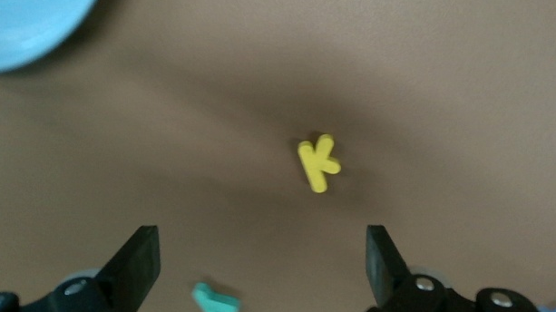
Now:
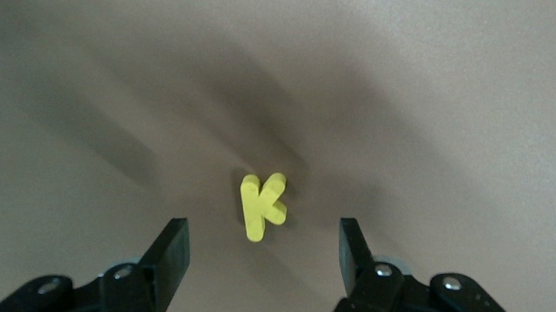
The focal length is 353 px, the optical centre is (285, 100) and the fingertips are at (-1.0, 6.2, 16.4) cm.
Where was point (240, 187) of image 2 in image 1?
[298, 151]
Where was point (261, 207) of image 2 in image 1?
[318, 162]
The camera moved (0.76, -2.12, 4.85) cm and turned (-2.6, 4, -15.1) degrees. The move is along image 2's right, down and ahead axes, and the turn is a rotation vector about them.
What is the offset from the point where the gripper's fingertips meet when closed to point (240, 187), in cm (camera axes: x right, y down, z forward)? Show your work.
Match in image 1: (298, 151)
Lens distortion: small
With the camera's turn undone = (298, 151) rotated by (2.6, -4, 15.1) degrees = (262, 133)
Parallax in y = 133 - 187 = -54 px
Pixels from centre = 133 - 100 = 33 px
Depth = (focal length * move down - pixels from centre * move ahead) / parallax = (353 * (-2.12) - 33 * 4.85) / (-54) = (-748.36 - 160.05) / (-54) = -908.41 / (-54) = 16.8 cm
Right of the camera = (x - centre x) * depth / focal length = (240 - 285) * 16.8 / 353 = -2.1 cm
Down from the camera = (y - centre y) * depth / focal length = (187 - 100) * 16.8 / 353 = 4.1 cm
From the fingertips = (right, down, depth) - fingertips = (-2.1, 4.1, 16.8) - (-1.0, 6.2, 16.4) = (-1.1, -2.1, 0.4) cm
Between the fingers? no
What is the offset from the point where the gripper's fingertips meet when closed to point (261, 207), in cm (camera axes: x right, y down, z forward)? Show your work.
Match in image 1: (318, 162)
Lens distortion: small
With the camera's turn undone = (318, 162) rotated by (2.6, -4, 15.1) degrees = (278, 149)
Parallax in y = 149 - 207 = -58 px
Pixels from centre = 149 - 100 = 49 px
Depth = (focal length * move down - pixels from centre * move ahead) / parallax = (353 * (-2.12) - 49 * 4.85) / (-58) = (-748.36 - 237.65) / (-58) = -986.01 / (-58) = 17.0 cm
Right of the camera = (x - centre x) * depth / focal length = (261 - 285) * 17.0 / 353 = -1.2 cm
Down from the camera = (y - centre y) * depth / focal length = (207 - 100) * 17.0 / 353 = 5.2 cm
From the fingertips = (right, down, depth) - fingertips = (-1.2, 5.2, 17.0) - (-1.0, 6.2, 16.4) = (-0.2, -1.0, 0.6) cm
Between the fingers? maybe
